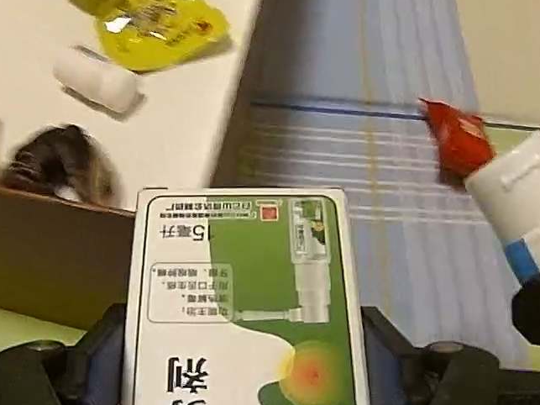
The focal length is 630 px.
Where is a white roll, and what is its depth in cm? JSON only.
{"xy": [95, 78], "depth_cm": 34.5}
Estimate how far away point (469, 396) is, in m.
0.083
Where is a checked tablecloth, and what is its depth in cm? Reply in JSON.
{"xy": [516, 12], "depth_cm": 44.9}
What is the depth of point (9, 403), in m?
0.081
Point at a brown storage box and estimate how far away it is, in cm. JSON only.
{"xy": [11, 230], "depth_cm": 21.0}
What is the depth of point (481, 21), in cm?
43.7
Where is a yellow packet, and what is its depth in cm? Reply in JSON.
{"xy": [149, 17], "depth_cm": 38.8}
